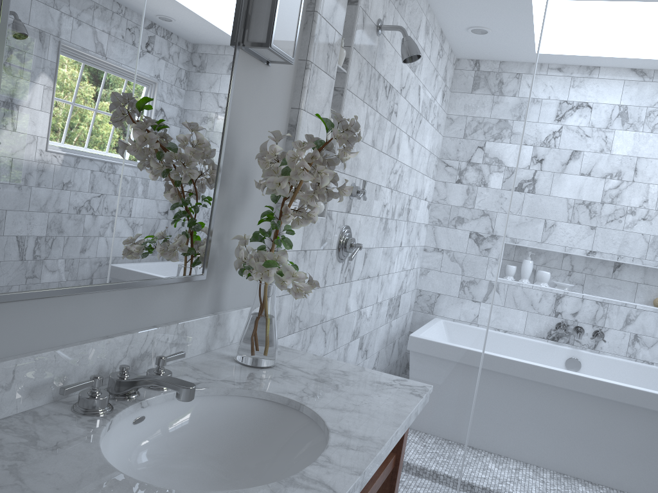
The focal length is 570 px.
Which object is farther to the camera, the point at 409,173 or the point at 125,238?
the point at 409,173

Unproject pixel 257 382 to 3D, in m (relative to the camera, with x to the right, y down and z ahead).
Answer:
(-0.18, 0.35, 1.46)

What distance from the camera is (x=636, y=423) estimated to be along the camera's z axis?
4204 millimetres

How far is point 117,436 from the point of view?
1155 mm

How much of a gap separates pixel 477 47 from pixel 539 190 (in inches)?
74.9

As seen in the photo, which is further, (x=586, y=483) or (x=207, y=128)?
(x=586, y=483)

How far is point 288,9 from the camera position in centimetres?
161

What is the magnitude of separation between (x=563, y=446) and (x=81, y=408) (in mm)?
4082

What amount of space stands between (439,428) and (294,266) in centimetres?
368

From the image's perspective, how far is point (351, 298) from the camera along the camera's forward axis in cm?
498

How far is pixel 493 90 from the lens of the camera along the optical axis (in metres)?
6.56

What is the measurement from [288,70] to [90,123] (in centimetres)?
89

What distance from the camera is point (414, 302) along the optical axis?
19.7 ft

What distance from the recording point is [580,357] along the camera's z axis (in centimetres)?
511

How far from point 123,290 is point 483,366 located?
395 centimetres

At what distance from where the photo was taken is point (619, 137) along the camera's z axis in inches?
230

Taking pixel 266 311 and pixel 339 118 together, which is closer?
pixel 339 118

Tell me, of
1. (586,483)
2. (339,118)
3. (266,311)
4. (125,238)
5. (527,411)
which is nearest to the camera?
(125,238)

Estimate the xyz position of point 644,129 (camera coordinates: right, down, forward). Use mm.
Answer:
(3211, -1186, 5794)

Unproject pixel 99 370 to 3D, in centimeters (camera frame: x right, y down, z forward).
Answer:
(-50, 27, 125)

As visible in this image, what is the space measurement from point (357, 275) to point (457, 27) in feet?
10.7

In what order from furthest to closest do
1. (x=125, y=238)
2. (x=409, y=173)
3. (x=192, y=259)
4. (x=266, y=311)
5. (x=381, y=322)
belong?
(x=409, y=173)
(x=381, y=322)
(x=266, y=311)
(x=192, y=259)
(x=125, y=238)

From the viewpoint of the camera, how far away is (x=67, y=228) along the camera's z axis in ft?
3.58
